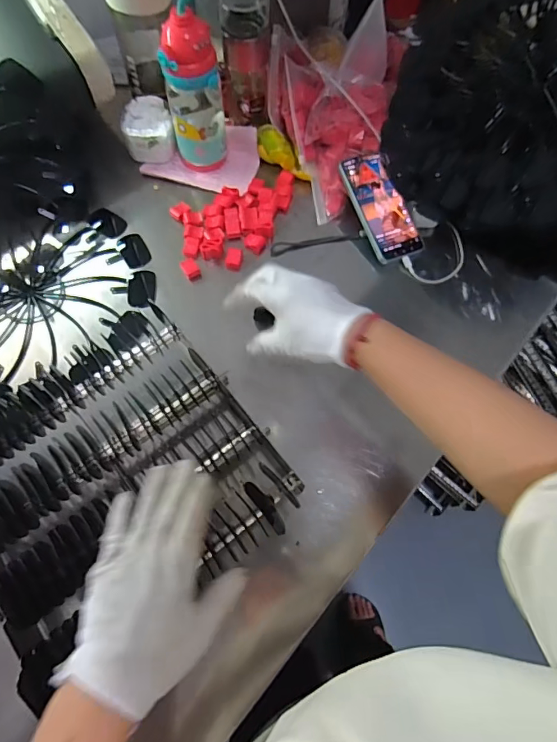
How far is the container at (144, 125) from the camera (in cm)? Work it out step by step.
Edge pixels: (148, 95), (148, 163)
Real span across the view ≈ 10.6 cm
Span in pixels = 163 − 95 = 68 px
Focal length ≈ 450 px
Distance from the camera = focal length × real span / span in pixels = 450 × 10.6 / 68 = 70.1 cm
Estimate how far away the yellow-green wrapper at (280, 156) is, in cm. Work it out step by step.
Edge pixels: (268, 124), (300, 180)
Real span across the view ≈ 10.0 cm
Span in pixels = √((300 − 268)² + (180 − 124)²) = 64 px
Distance from the camera = focal length × real span / span in pixels = 450 × 10.0 / 64 = 70.3 cm
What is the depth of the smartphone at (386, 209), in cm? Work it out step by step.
Edge pixels: (358, 156), (402, 257)
Real span across the view ≈ 15.9 cm
Span in pixels = √((402 − 358)² + (257 − 156)²) = 110 px
Distance from the camera = focal length × real span / span in pixels = 450 × 15.9 / 110 = 65.0 cm
